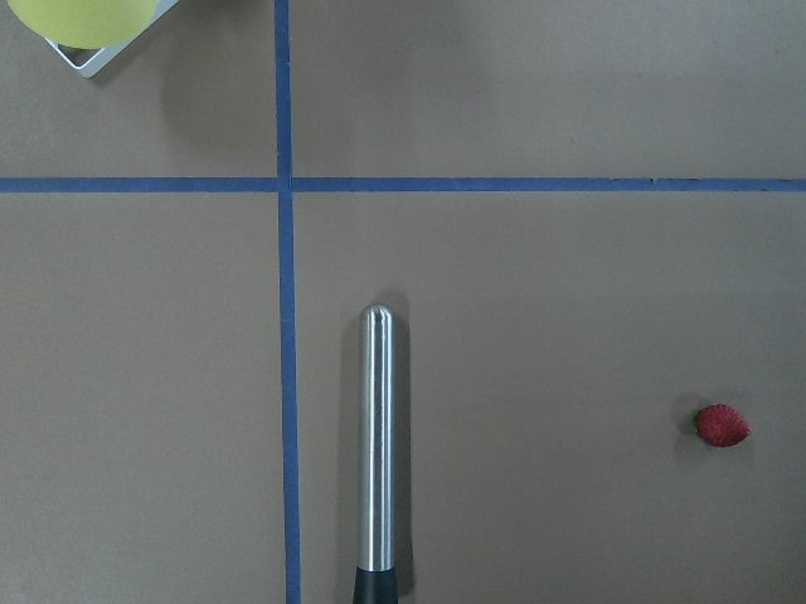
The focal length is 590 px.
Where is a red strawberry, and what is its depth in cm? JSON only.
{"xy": [723, 427], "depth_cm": 40.4}
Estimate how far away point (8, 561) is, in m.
0.376
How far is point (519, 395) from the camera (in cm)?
41.5
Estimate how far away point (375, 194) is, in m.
0.407
